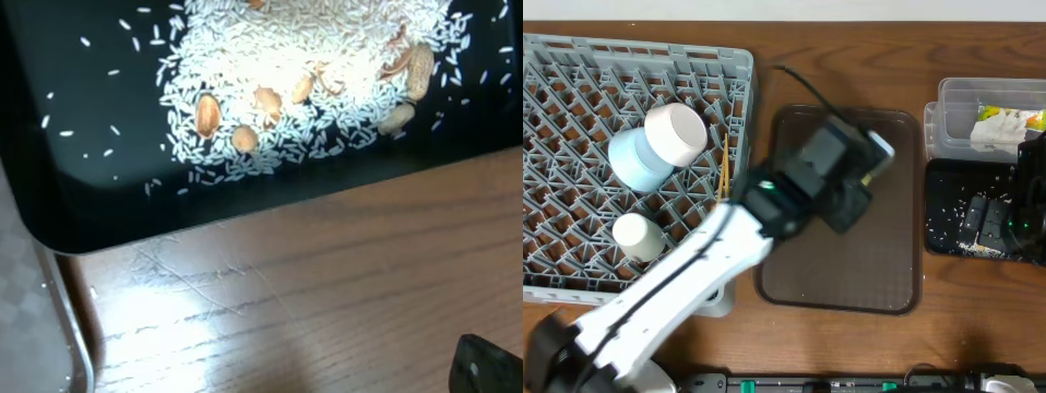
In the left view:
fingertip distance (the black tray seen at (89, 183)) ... 0.174 m
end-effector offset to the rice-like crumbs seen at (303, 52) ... 0.045 m right / 0.045 m up / 0.175 m forward
